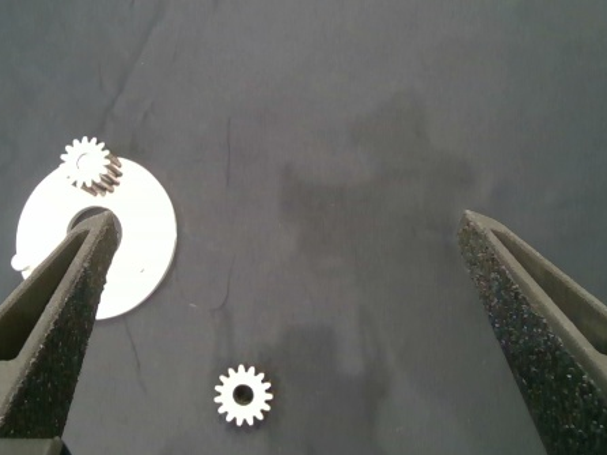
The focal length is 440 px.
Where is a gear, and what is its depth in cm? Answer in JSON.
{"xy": [244, 388], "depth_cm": 32.3}
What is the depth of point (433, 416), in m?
0.321
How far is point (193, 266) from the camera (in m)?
0.360
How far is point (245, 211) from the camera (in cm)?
36.3
